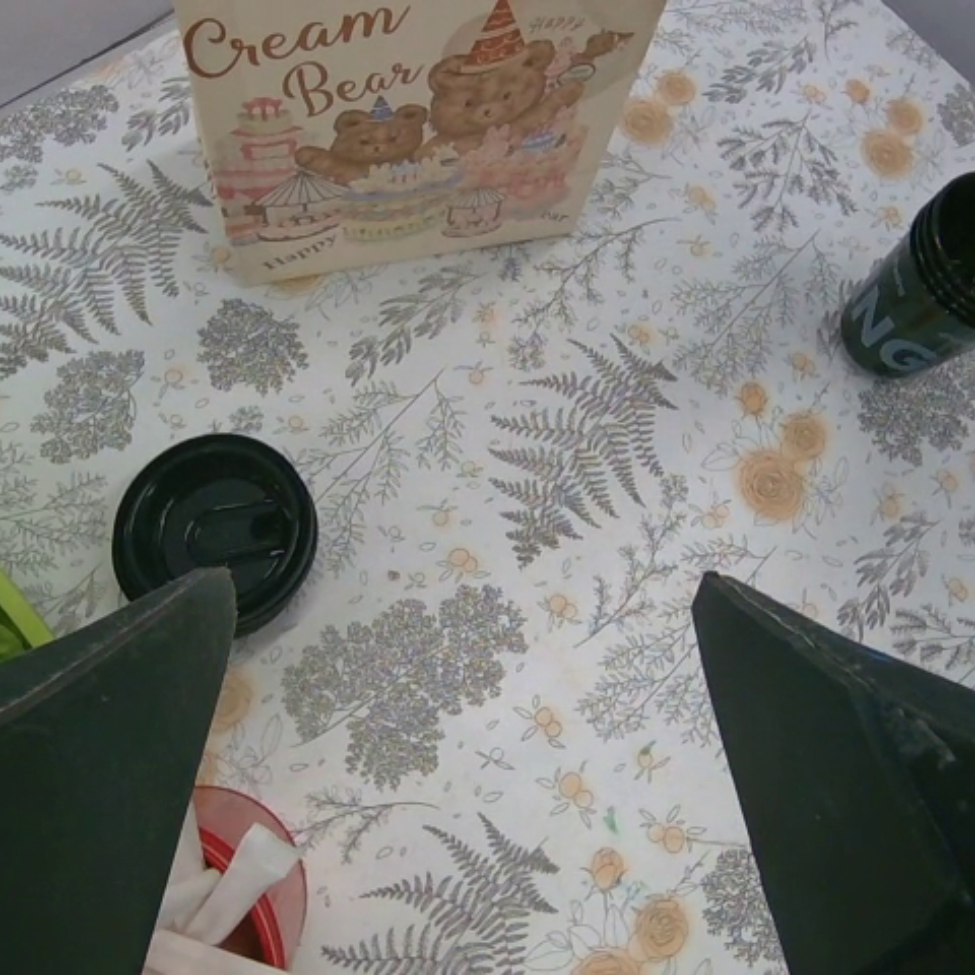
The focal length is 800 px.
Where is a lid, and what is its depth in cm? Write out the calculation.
Location: (218, 498)
Endpoints: (125, 495), (311, 560)
Size in pixels = sqrt((311 - 125)^2 + (560 - 495)^2) = 197 px
True size: about 9.2 cm
Depth = focal length * true size / size in pixels = 800 * 9.2 / 197 = 37.4 cm
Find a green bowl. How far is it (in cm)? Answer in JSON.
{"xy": [7, 604], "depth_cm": 32.1}
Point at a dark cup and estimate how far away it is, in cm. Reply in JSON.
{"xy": [959, 285], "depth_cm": 41.3}
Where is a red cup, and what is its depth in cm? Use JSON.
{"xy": [269, 935], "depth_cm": 24.3}
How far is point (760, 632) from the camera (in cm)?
11.8
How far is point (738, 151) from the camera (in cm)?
54.7
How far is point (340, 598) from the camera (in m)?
0.42
